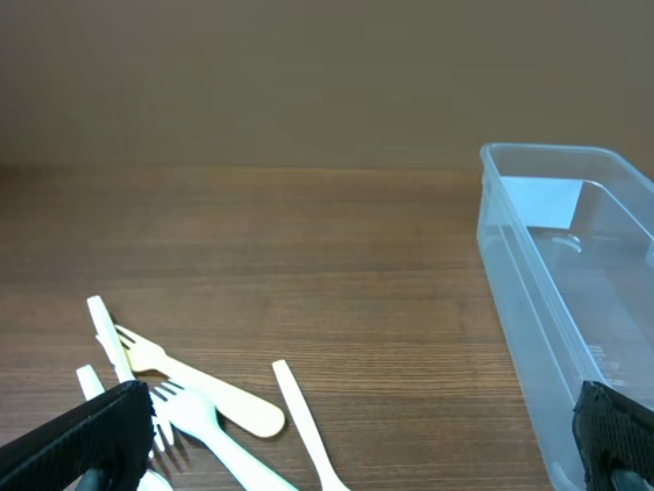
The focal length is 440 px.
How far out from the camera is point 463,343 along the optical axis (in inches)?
13.16

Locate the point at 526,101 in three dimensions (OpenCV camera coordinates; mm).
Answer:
(258, -186, 550)

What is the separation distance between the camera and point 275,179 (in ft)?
1.946

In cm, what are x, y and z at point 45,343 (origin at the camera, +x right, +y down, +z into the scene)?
(-21.3, 7.4, 35.3)

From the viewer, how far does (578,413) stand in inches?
3.53

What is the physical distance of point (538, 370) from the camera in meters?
0.255

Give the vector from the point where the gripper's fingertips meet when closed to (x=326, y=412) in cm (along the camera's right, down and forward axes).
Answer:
(-0.8, 7.4, 19.3)

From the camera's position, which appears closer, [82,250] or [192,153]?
[82,250]

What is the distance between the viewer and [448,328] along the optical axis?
34.8cm

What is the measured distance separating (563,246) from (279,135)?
37.9 cm

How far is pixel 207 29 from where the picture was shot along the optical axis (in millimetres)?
540

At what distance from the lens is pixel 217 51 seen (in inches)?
21.76

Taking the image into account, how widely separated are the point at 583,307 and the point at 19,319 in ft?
1.538

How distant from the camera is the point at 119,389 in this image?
0.295 feet

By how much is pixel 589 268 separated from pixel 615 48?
11.69 inches

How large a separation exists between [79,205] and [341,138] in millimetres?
329

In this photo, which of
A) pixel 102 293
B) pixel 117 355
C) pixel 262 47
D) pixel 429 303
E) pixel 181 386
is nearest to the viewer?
pixel 181 386

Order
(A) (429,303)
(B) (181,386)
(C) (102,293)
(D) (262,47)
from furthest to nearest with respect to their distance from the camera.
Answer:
(D) (262,47), (C) (102,293), (A) (429,303), (B) (181,386)

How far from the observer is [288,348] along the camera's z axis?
33.7cm

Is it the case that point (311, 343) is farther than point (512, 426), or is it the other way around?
point (311, 343)

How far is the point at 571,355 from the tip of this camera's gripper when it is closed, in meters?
0.146

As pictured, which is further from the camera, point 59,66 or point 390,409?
point 59,66

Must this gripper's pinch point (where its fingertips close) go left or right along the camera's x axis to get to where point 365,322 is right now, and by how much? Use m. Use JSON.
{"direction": "right", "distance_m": 0.025}

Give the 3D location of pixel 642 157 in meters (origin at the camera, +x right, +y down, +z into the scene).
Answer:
(0.439, -0.123, 0.575)

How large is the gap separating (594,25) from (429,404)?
490 mm

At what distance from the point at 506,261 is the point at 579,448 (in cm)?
25.3

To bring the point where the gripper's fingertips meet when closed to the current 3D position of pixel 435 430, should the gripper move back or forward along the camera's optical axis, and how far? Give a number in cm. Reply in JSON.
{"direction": "forward", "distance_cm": 17.8}
